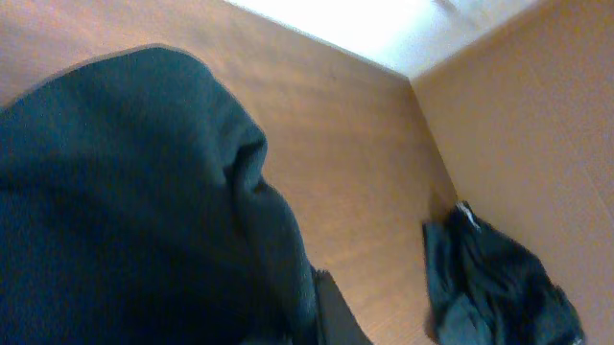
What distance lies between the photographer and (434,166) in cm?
54.2

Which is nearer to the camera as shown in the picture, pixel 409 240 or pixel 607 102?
pixel 409 240

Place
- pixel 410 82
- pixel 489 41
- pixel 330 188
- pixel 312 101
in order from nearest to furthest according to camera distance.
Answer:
pixel 330 188 < pixel 312 101 < pixel 489 41 < pixel 410 82

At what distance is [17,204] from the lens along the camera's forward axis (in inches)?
4.98

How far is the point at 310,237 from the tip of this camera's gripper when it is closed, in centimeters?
18.2

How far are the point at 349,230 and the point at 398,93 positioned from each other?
34.5cm

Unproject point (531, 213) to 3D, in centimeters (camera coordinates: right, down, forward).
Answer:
(37.1, 6.8, 50.2)

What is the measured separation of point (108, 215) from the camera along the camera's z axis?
5.64 inches

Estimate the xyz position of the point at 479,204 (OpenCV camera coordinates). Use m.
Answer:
(0.312, 0.059, 0.552)

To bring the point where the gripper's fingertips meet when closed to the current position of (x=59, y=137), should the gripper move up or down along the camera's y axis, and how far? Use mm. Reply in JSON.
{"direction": "up", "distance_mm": 50}

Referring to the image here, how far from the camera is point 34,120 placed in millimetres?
136

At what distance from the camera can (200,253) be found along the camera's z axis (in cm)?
15.4

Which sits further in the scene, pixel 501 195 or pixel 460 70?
pixel 460 70

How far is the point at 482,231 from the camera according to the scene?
433 millimetres

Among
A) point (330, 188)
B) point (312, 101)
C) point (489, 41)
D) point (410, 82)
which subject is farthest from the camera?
point (410, 82)

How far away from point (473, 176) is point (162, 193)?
551 millimetres

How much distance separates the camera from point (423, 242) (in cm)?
41.0

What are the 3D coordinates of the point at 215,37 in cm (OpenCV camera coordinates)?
(-8.4, -12.7, 29.3)

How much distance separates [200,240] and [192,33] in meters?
0.203

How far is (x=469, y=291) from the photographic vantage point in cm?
38.4

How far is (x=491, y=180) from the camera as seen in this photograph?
540 millimetres

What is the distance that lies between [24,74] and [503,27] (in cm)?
64.8

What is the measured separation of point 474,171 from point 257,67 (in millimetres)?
441

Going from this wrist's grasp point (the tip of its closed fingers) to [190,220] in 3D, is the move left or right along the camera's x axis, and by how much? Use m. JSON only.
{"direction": "left", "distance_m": 0.058}

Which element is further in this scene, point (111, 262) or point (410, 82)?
point (410, 82)

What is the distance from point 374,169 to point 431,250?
0.131m

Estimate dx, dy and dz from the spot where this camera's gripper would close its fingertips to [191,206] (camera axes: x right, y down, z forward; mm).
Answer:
(-59, -17, 67)
